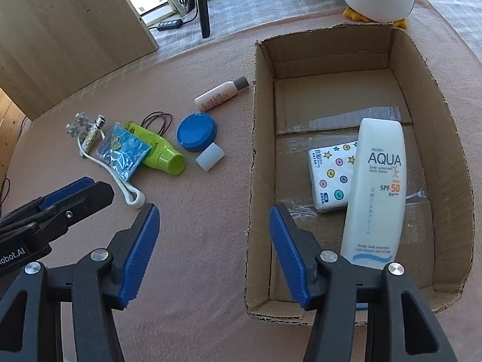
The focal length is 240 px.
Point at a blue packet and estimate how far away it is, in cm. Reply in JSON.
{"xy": [122, 151], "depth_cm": 32.4}
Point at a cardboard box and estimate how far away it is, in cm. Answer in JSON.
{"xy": [319, 80], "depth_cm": 25.5}
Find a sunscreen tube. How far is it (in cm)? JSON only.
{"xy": [375, 214], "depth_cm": 13.5}
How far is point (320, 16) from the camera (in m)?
0.313
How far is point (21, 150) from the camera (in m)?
0.579
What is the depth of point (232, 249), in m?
0.217
